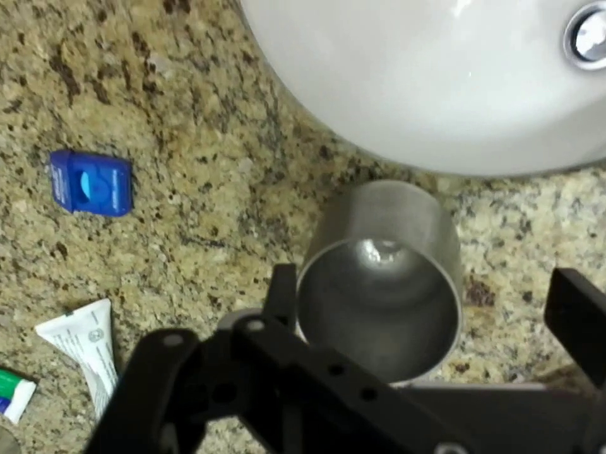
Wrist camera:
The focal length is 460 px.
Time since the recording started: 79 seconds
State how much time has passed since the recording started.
79 seconds have passed since the recording started.
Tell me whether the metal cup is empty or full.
The metal cup looks empty.
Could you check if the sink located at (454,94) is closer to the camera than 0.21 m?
no
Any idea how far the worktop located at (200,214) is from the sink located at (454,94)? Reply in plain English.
About 0.191 m apart.
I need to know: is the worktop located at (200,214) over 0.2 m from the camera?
yes
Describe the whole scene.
A speckled stone countertop is seen from above, with part of a white sink at the top right. A silver metal cup sits near the black gripper, and a small blue container and a white tube lie to the left. Part of a green and white item shows at the left edge.
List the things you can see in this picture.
There is a metal cup, a white sink with a round metal drain, a small blue container, a white tube, a green and white item, a speckled countertop and a black gripper.
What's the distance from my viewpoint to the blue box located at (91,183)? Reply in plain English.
About 0.332 m from the camera.
